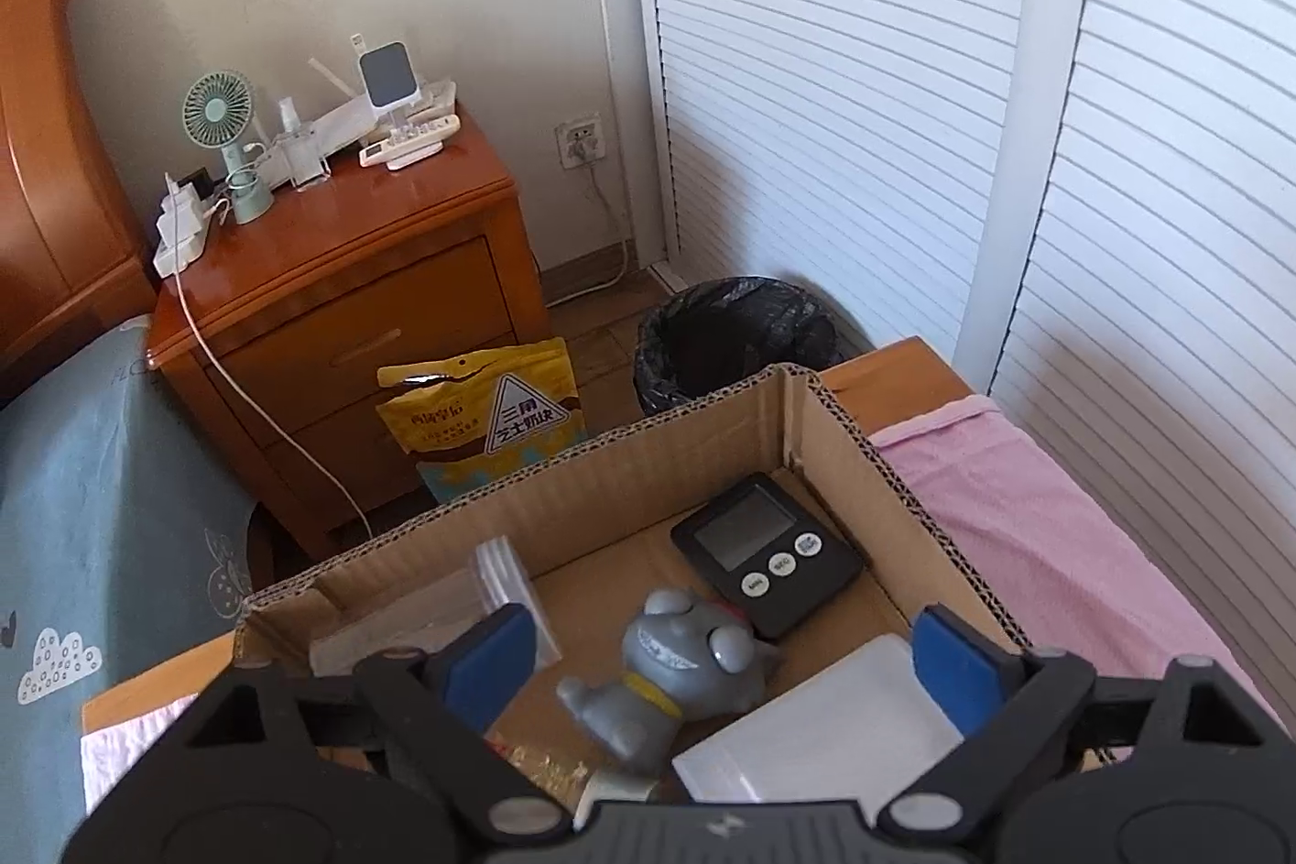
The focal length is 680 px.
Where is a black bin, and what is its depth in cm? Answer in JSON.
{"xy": [734, 342], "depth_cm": 92.6}
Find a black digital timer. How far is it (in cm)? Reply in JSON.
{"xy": [766, 552], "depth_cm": 27.7}
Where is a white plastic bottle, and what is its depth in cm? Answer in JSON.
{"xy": [825, 745], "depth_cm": 18.8}
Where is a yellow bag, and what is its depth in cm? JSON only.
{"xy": [486, 415], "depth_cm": 81.7}
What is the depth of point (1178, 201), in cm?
35.1
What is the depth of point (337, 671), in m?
0.204
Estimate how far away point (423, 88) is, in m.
0.817
